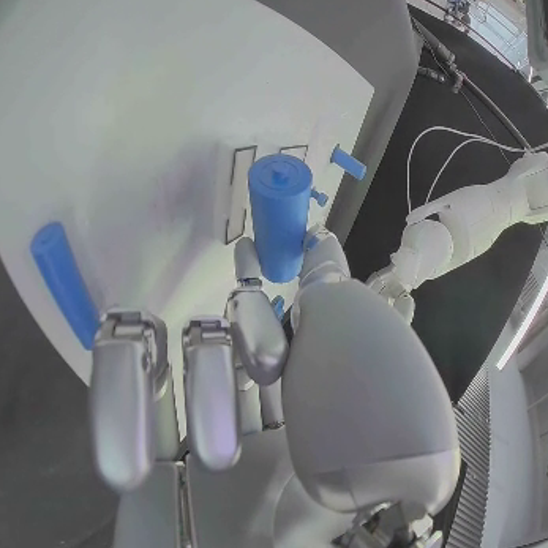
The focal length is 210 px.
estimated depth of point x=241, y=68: 9.5 cm.
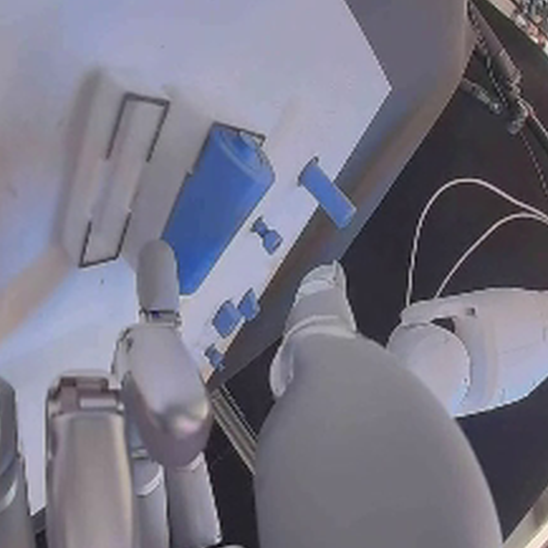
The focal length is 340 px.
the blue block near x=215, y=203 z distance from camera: 12.6 cm.
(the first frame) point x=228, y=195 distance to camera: 13.2 cm.
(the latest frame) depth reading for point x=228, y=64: 12.7 cm.
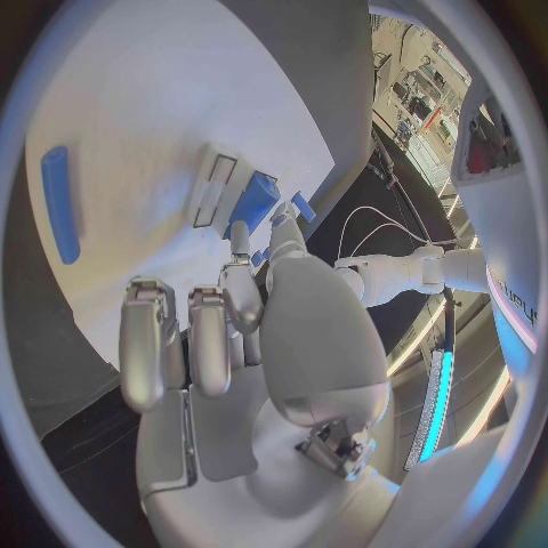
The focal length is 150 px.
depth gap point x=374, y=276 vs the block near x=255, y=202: 19.8 cm.
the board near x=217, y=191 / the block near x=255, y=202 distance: 3.4 cm.
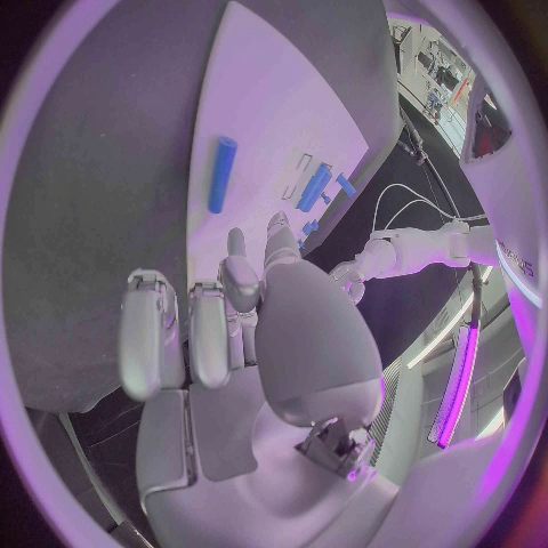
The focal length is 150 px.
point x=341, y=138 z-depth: 18.0 cm.
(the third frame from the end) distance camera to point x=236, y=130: 12.8 cm.
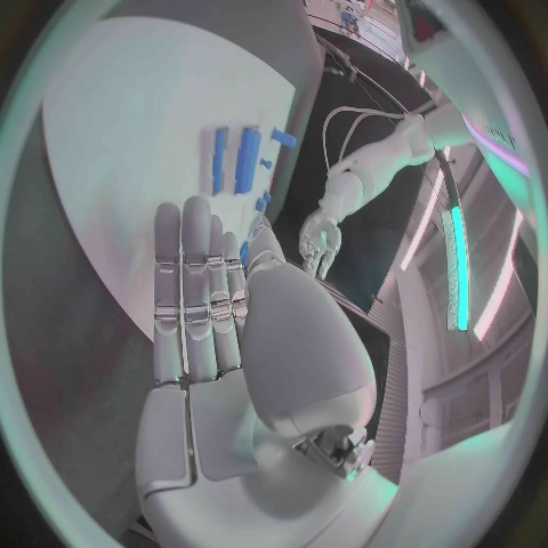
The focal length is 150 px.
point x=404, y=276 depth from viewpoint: 164.6 cm.
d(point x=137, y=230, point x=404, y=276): 251.9 cm.
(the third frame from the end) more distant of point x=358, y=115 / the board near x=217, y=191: Point x=358, y=115.
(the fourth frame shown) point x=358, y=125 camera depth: 18.2 cm.
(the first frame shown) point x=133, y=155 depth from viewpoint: 7.5 cm.
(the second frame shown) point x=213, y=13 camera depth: 10.6 cm.
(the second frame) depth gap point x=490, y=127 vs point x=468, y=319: 26.8 cm.
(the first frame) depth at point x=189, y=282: 14.7 cm.
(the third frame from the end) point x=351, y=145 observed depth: 25.9 cm.
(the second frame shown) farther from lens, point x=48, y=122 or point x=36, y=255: Point x=36, y=255.
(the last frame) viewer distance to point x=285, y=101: 21.6 cm.
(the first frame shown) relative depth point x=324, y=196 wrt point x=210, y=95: 13.9 cm.
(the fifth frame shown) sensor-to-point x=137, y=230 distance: 8.0 cm.
